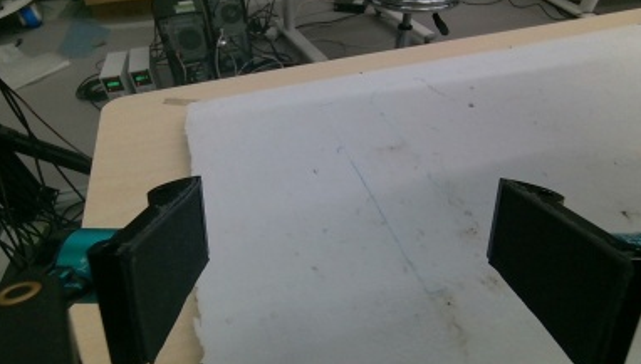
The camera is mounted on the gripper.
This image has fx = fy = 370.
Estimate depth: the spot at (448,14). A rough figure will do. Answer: 208 cm
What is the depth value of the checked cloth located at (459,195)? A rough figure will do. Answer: Checked cloth not found
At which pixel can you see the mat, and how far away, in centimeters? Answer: (393,187), 29 cm
